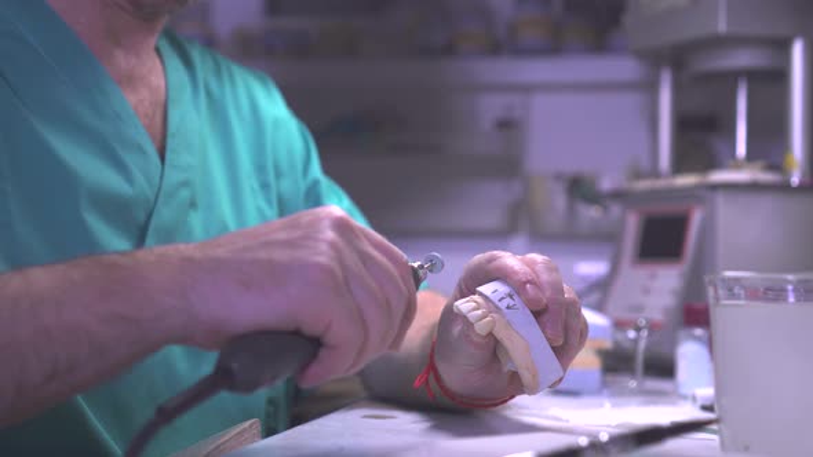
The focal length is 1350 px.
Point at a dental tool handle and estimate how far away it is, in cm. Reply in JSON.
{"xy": [273, 354], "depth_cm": 57.9}
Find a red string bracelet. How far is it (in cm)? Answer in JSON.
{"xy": [447, 391], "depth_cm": 77.4}
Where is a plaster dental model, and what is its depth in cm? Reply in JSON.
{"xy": [513, 335], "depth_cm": 69.7}
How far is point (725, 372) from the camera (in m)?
0.682
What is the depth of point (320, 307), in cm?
60.0
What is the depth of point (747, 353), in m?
0.670
